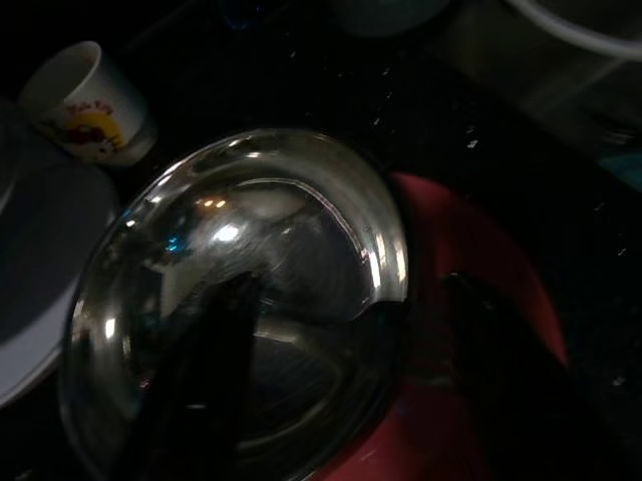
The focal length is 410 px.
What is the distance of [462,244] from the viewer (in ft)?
0.687

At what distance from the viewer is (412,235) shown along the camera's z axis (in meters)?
0.160

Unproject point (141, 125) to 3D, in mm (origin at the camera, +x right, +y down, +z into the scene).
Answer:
(-162, -98, 365)

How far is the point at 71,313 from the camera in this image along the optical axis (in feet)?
0.639

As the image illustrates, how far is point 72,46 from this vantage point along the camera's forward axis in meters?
0.342

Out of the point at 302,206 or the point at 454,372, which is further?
the point at 302,206

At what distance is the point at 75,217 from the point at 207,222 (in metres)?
0.191

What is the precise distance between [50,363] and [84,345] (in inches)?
4.21

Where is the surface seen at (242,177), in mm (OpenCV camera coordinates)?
(-40, -29, 204)

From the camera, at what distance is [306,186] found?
7.53 inches

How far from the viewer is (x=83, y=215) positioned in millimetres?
329

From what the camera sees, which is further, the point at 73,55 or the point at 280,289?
the point at 73,55

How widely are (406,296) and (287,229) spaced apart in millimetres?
66

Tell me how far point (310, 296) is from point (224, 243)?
5.4cm

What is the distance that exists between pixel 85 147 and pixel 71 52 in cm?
8.1

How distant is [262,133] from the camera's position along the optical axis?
0.661ft

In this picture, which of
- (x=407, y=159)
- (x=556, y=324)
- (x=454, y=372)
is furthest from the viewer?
(x=407, y=159)

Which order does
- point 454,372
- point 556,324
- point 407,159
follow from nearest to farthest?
point 454,372
point 556,324
point 407,159

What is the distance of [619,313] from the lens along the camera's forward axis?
179mm

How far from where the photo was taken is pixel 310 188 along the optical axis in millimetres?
190

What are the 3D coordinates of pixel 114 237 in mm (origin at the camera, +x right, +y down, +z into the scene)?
(-104, 1, 204)

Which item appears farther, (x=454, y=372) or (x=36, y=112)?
(x=36, y=112)

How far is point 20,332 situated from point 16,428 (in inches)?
2.46
